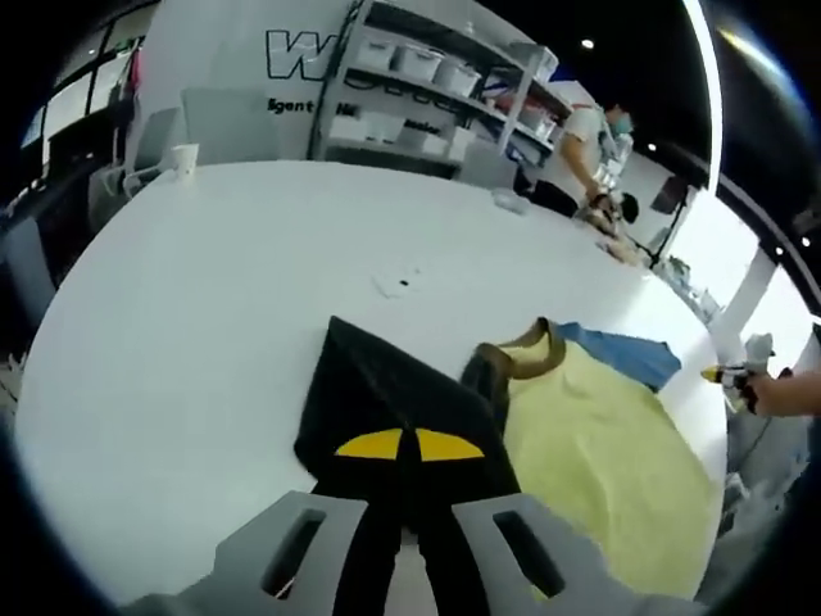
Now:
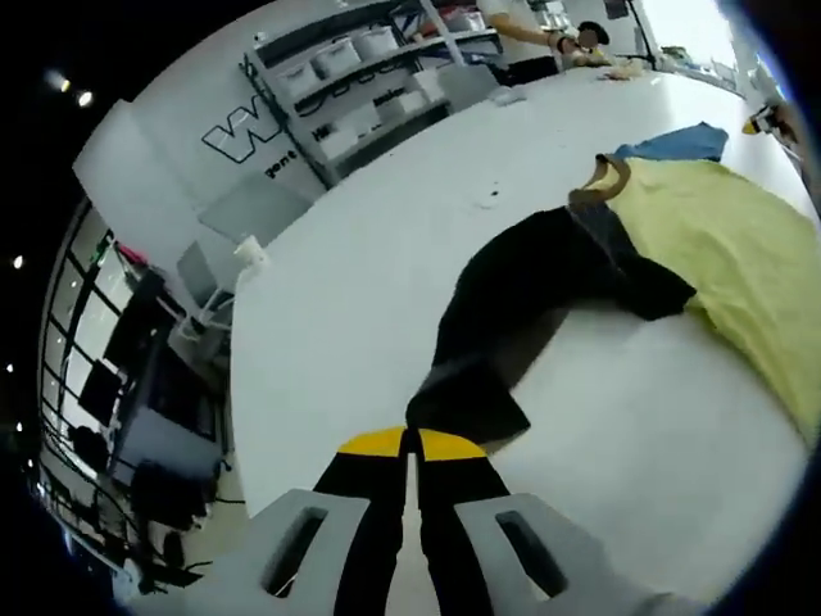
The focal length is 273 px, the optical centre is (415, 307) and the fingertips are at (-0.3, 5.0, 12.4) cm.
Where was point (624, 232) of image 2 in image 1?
[502, 424]
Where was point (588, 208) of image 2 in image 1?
[483, 376]
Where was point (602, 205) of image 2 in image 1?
[503, 381]
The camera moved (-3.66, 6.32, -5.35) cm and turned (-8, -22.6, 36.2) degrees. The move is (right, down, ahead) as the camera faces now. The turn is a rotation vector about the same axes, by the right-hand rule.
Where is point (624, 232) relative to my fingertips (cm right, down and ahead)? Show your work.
Match in image 1: (502, 424)
Lens distortion: too large to triangulate
Depth by eye ≈ 18.5 cm
Right of the camera ≈ 18.7 cm
Down from the camera ≈ -6.7 cm
From the fingertips = (right, down, depth) - fingertips = (18.7, -6.7, 18.5) - (-0.3, 5.0, 12.4) = (19.0, -11.7, 6.1) cm
Between the fingers? no
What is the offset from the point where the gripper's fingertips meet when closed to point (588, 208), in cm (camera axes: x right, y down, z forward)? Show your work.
Match in image 1: (483, 376)
Lens distortion: too large to triangulate
Depth by eye ≈ 21.9 cm
Right of the camera ≈ 17.2 cm
Down from the camera ≈ -9.9 cm
From the fingertips = (right, down, depth) - fingertips = (17.2, -9.9, 21.9) - (-0.3, 5.0, 12.4) = (17.5, -14.9, 9.5) cm
Between the fingers? no
